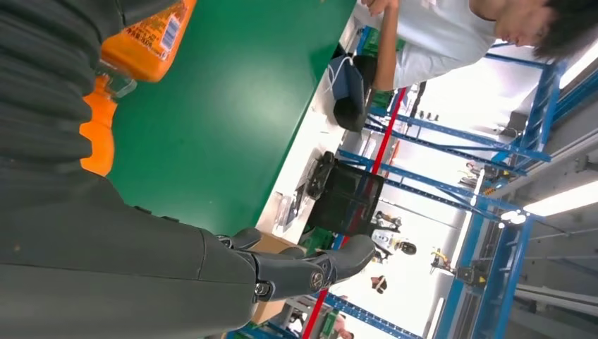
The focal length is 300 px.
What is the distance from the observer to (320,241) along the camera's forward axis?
2347 millimetres

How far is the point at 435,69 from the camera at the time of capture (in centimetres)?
105.3

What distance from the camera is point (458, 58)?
98.5cm

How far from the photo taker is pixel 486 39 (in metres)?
0.918

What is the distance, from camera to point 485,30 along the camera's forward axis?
0.891m

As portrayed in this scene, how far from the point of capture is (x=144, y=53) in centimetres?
26.3
